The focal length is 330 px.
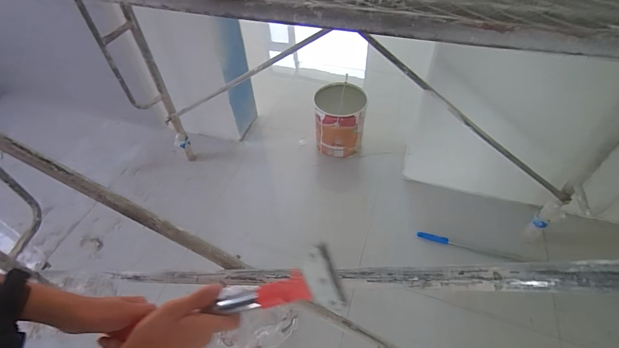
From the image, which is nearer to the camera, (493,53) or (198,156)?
(493,53)

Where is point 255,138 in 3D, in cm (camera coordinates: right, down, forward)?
(-34.9, -22.7, 211.3)

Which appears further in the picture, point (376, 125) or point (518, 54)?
point (376, 125)

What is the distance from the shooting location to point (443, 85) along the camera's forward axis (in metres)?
1.497

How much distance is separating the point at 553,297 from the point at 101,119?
277.1 centimetres

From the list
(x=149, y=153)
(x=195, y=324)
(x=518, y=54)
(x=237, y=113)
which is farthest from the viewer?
(x=149, y=153)

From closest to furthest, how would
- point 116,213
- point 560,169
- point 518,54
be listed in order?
point 518,54 → point 560,169 → point 116,213

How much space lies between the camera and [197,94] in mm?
1843

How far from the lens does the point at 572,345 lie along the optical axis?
1.374 m

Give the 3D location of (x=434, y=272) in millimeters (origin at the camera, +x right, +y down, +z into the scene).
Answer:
(113, 90, 296)

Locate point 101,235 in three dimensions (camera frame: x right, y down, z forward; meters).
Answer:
(-1.080, 0.318, 1.698)

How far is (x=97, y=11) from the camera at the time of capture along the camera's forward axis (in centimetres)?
157.0

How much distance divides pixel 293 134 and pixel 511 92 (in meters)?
1.214

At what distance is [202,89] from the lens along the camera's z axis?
1827 millimetres

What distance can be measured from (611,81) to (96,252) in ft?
7.454

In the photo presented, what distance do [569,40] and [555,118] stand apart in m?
1.004

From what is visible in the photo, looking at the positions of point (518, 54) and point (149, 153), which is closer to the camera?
point (518, 54)

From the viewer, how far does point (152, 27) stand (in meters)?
1.646

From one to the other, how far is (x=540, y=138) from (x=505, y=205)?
35.1cm

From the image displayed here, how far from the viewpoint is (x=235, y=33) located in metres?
1.621

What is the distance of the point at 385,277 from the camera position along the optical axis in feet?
1.060

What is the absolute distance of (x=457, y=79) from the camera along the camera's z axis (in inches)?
56.43

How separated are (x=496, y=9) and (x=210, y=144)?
1.853 m
